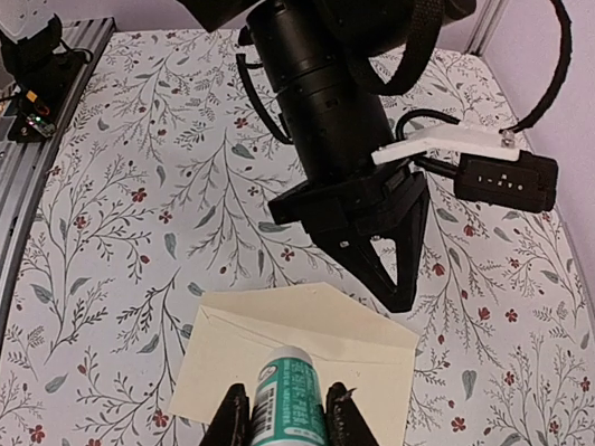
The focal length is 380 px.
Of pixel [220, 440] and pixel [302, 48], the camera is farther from pixel [302, 48].
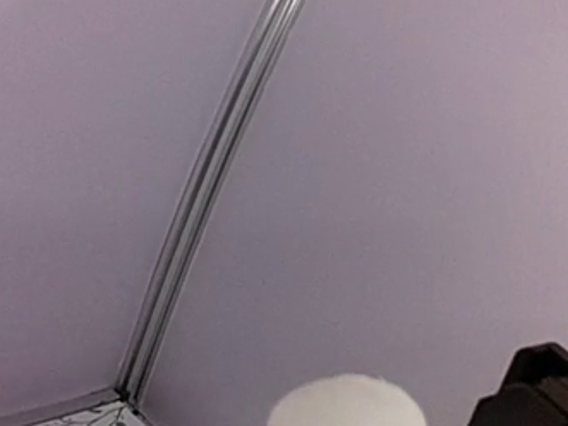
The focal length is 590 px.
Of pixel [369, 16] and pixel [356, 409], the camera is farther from pixel [369, 16].
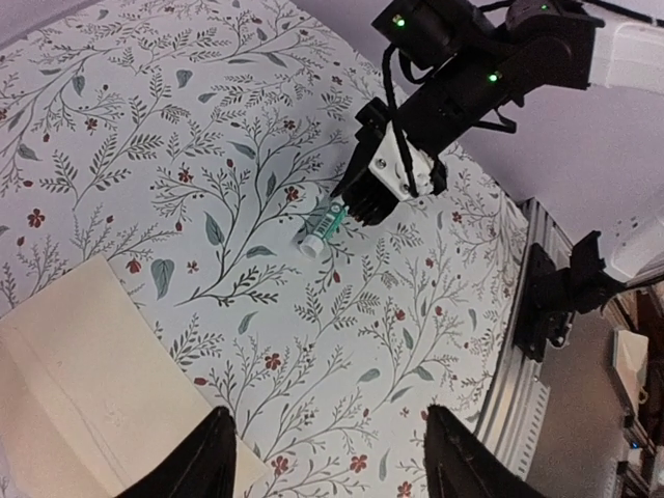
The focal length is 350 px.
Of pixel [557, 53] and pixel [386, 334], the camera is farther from pixel [386, 334].
